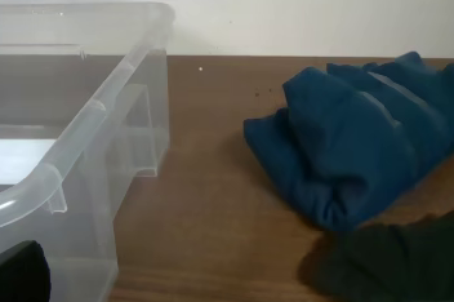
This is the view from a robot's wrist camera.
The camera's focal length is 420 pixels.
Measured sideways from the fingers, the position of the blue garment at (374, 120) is 0.092 meters to the right.
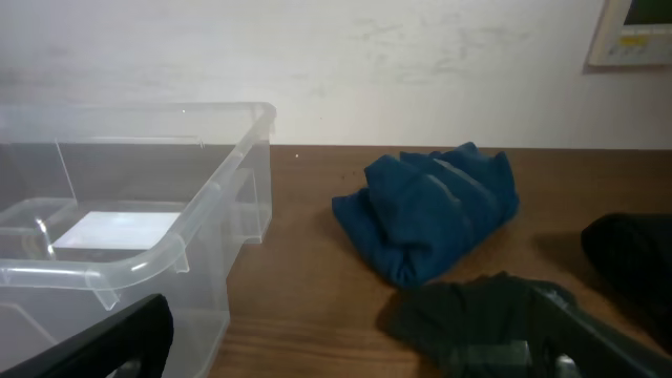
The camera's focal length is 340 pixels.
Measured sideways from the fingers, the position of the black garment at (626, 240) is 0.244 meters to the right.
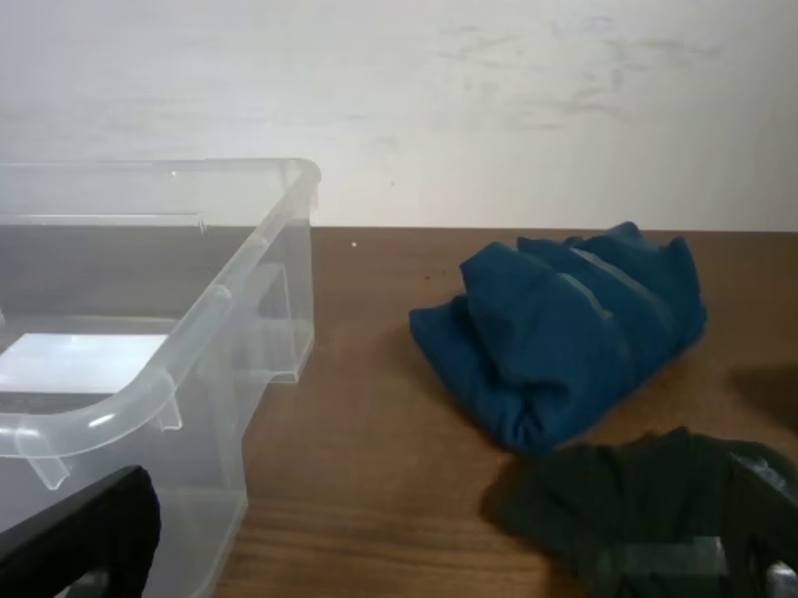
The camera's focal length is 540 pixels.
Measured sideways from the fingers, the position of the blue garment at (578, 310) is 0.092 meters to the right.
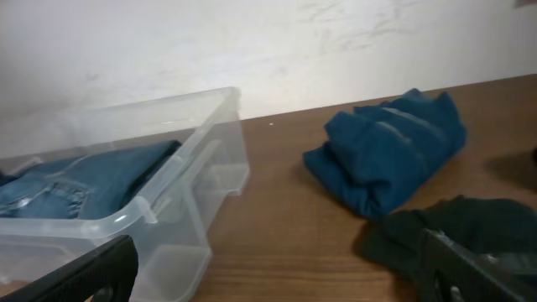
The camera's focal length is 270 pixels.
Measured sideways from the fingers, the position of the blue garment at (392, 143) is 0.132 meters to the right.
